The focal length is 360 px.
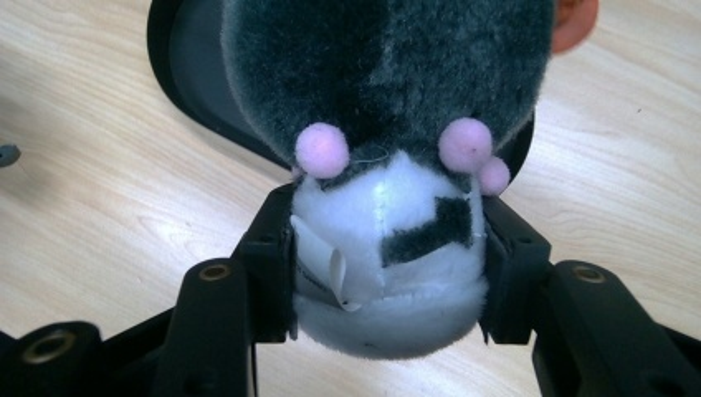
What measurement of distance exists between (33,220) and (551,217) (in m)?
0.42

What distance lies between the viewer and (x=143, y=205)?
297 mm

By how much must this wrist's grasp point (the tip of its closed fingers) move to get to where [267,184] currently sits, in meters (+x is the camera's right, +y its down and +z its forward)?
(-0.075, -0.018, 0.177)

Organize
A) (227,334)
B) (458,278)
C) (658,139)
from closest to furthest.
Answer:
(227,334)
(458,278)
(658,139)

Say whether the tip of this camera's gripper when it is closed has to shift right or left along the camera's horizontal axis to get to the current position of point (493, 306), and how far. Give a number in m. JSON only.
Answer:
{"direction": "right", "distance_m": 0.022}

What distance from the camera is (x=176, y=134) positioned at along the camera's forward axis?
0.970ft

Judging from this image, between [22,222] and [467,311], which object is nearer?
[467,311]

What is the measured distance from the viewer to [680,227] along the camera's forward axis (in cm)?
26.8

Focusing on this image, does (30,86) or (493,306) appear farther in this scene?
(30,86)

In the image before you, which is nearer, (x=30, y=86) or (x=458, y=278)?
(x=458, y=278)

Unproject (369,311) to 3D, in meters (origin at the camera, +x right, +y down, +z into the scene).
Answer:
(0.004, 0.023, 0.072)

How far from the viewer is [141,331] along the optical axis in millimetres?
65

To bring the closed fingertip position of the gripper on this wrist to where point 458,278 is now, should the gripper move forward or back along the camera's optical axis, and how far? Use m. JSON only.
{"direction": "back", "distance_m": 0.039}

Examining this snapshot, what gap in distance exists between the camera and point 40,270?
0.30m

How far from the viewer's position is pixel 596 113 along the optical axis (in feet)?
0.90

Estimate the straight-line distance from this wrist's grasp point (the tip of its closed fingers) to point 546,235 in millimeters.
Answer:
216

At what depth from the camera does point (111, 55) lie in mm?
294

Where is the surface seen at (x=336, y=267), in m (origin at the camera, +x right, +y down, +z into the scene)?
(-0.003, 0.014, 0.073)

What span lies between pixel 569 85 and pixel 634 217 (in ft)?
0.37

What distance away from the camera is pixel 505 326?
7.8 cm

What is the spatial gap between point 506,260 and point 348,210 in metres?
0.03

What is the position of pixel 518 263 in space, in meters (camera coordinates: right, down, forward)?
(0.034, 0.013, 0.072)

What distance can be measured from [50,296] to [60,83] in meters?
0.18

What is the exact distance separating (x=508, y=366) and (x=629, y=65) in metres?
0.25

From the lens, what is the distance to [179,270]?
29.4cm

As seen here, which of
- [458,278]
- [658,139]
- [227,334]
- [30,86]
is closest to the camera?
[227,334]

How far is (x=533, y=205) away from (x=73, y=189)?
37.4cm
